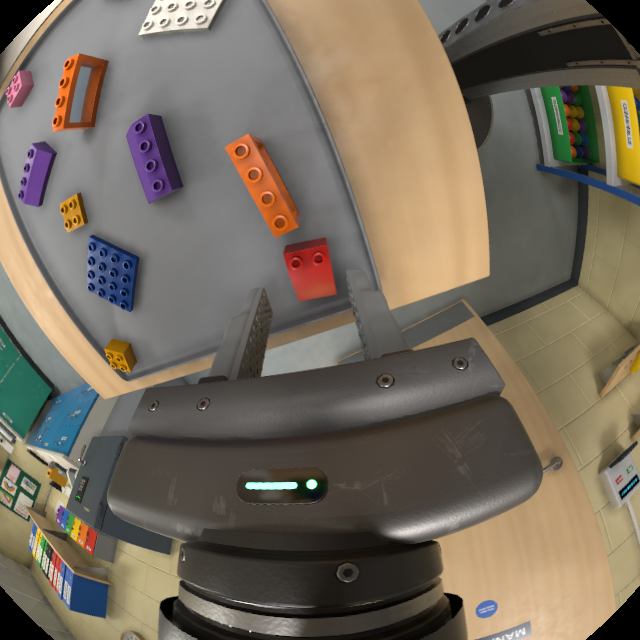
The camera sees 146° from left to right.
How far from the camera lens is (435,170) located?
0.505 ft

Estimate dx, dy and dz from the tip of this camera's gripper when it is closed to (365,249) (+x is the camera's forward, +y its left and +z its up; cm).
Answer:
(3.4, -4.2, 3.7)

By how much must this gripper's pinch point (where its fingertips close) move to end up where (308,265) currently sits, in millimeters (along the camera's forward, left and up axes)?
(24, 1, 22)

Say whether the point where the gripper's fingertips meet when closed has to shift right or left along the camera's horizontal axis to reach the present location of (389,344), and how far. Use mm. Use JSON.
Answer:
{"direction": "right", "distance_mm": 32}

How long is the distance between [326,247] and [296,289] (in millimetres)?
43

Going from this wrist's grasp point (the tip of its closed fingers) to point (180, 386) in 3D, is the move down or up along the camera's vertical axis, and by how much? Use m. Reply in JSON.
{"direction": "down", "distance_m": 0.039}

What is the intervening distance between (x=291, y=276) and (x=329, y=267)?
2.9cm

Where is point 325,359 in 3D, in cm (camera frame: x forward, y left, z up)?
(148.9, -3.3, -23.7)

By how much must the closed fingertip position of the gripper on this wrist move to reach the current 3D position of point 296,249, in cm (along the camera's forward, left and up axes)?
(2.0, 0.9, 3.3)

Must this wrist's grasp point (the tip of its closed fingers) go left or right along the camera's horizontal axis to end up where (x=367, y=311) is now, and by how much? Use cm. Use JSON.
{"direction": "right", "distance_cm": 2.8}

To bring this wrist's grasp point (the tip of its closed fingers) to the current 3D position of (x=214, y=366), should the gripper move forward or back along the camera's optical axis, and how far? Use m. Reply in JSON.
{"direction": "back", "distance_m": 0.056}

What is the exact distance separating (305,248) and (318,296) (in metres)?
0.05

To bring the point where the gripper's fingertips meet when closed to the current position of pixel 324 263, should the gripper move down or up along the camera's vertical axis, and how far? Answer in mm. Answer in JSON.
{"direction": "up", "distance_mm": 23}

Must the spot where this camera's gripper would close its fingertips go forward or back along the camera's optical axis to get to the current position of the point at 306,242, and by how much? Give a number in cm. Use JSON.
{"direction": "forward", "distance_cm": 2.8}

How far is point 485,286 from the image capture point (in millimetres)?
1223

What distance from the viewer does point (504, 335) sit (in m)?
1.18

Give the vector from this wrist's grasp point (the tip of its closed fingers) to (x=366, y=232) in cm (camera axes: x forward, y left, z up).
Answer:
(3.3, -4.4, 5.1)

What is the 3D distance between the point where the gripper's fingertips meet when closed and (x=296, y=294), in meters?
0.06

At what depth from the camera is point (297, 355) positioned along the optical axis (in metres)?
1.46

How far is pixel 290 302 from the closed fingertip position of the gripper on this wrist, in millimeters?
66
